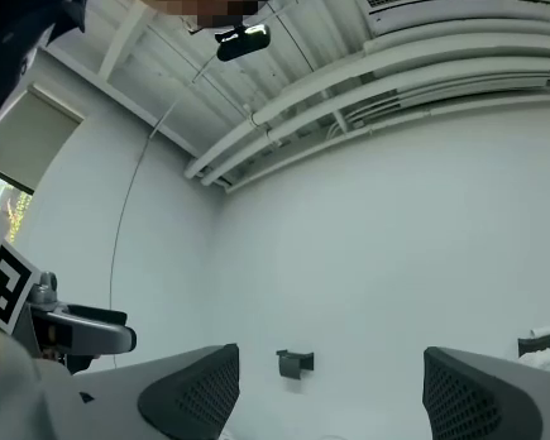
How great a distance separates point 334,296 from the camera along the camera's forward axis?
2.967 ft

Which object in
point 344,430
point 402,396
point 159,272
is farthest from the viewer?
point 159,272

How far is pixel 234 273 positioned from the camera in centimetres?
155.5

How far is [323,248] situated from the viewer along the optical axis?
1096mm

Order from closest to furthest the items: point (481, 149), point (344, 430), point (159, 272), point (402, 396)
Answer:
1. point (402, 396)
2. point (344, 430)
3. point (481, 149)
4. point (159, 272)

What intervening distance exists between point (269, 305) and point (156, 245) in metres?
1.110

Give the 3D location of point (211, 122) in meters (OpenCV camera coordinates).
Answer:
(-0.626, -0.935, 1.822)

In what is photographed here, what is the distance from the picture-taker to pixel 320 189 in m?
1.348

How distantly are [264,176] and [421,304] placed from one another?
1700 mm

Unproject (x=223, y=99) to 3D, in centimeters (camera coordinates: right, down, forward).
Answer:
(-48.2, -104.4, 161.5)

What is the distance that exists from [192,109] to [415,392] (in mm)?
2503

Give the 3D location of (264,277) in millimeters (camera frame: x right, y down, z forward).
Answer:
(-80, 396, 1307)

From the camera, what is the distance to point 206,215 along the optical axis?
2055mm

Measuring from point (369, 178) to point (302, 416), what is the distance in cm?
145.8

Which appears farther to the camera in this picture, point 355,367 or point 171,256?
point 171,256

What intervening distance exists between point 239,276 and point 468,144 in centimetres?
183.9

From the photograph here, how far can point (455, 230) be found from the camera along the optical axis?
63.8 cm

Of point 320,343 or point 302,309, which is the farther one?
point 302,309

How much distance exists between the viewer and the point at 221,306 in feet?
4.891

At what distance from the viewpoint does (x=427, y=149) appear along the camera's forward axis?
92.7 cm

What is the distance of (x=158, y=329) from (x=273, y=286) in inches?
41.07

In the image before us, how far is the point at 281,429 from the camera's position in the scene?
0.710 metres
